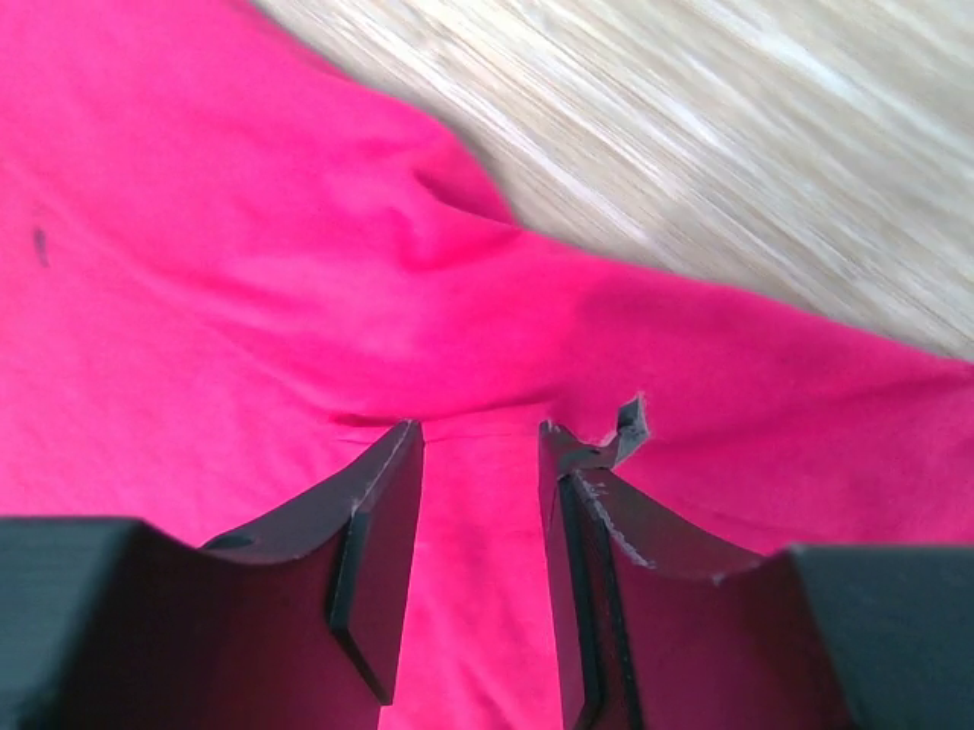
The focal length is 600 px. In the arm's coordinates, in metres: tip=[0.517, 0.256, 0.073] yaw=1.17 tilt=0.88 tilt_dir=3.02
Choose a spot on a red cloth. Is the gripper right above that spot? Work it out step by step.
Red cloth: pixel (262, 265)
Going straight down, the gripper lands at: (522, 416)
Gap right in the picture ~ -0.099 m
Gap up in the picture ~ 0.051 m
Picture right, in the arm's axes = (cos(yaw), sin(yaw)) = (cos(1.17), sin(1.17)) = (0.390, 0.921)
Picture up, in the arm's axes = (-sin(yaw), cos(yaw)) = (-0.921, 0.390)
Move = gap right * picture right + gap up * picture up = -0.099 * (0.390, 0.921) + 0.051 * (-0.921, 0.390) = (-0.086, -0.071) m
Target = tip + move = (0.517, 0.256) + (-0.086, -0.071) = (0.431, 0.185) m
Length of the move = sqrt((-0.086)**2 + (-0.071)**2) = 0.112 m
Lined up (within 0.02 m)? 0.112 >= 0.02, so no
